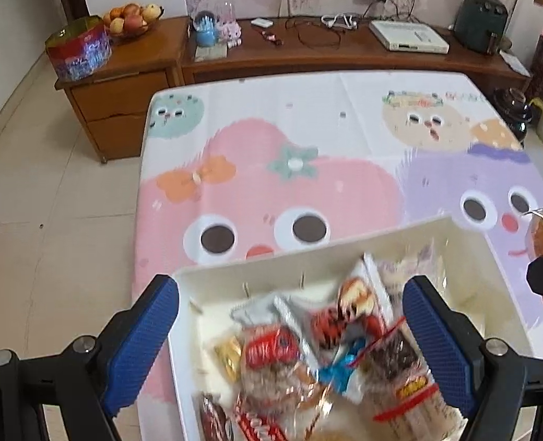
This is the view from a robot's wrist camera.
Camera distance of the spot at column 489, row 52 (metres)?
About 1.187 m from the camera.

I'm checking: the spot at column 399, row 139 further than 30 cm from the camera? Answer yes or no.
Yes.

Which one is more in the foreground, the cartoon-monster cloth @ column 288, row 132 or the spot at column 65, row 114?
That would be the cartoon-monster cloth @ column 288, row 132.

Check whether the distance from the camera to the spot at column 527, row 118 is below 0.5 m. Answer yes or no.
No.

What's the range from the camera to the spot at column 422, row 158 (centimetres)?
I'd say 44.3 cm.

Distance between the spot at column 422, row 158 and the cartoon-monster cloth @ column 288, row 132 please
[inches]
It comes to 8.3 in.

